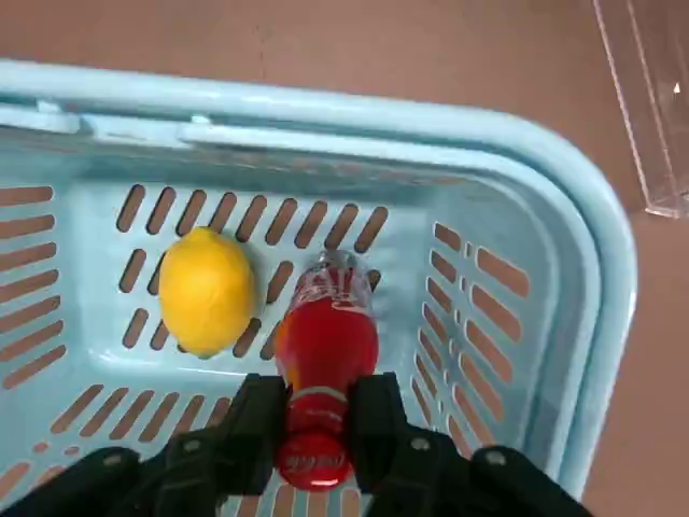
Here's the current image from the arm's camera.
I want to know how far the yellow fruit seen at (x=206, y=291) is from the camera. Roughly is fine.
254 mm.
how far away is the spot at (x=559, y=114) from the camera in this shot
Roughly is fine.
284 mm.
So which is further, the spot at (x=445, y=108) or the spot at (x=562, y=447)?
The spot at (x=562, y=447).
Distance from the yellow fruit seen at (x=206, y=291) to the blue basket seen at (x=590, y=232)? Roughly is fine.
207 mm.
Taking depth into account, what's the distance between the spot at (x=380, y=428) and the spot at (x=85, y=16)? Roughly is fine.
316 mm.
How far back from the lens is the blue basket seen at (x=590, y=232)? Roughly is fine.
127 mm.
